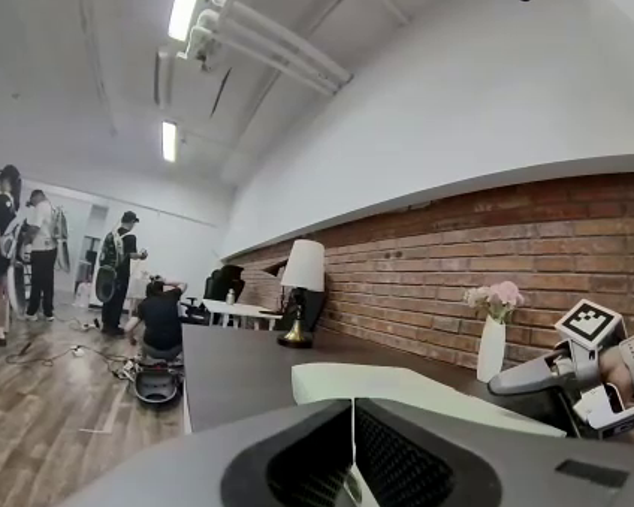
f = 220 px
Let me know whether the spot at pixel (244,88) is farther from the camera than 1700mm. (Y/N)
Y
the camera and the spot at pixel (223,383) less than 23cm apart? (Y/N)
N
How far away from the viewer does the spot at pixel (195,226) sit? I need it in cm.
477.3cm
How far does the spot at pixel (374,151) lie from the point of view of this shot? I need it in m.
1.212m
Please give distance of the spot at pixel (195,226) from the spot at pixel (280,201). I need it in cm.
334.7cm
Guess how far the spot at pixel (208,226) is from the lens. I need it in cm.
491.4cm
